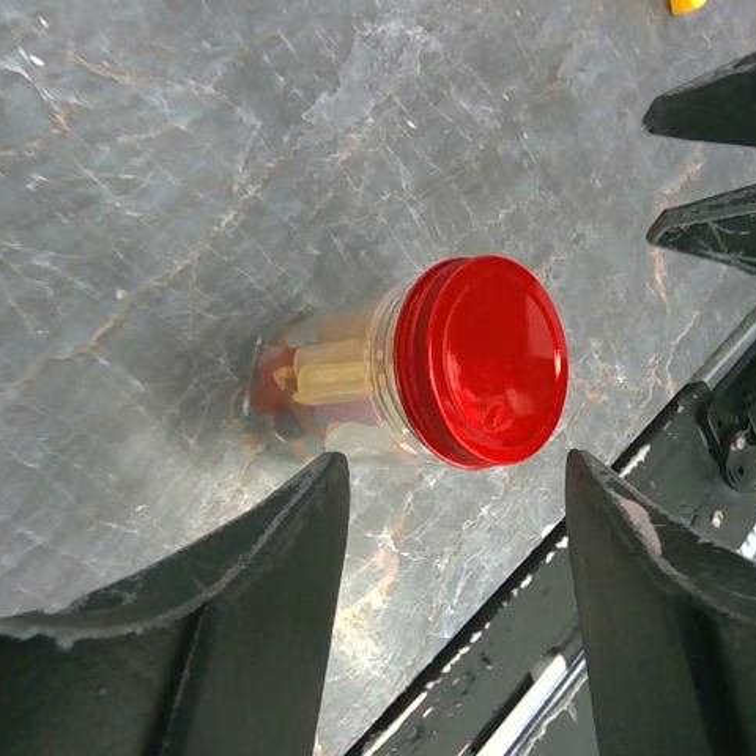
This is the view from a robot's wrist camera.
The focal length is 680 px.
> Measure how far the red lid is from the gripper's fingertips. Use cm. Round it. Answer in a sentence.
The separation between the fingertips and the red lid measures 6 cm.
> Distance from the jaw tips to the jar along the approach axis? Use cm. Round it. Answer in a sentence.
Depth-wise, along the approach, the jar lies in front of the fingers by 4 cm.
> What left-right shift would put the TCP in line with the jar? Use cm. Round it. Answer in a sentence.
The off-center distance of the jar from the gripper centerline is 1 cm to the left.
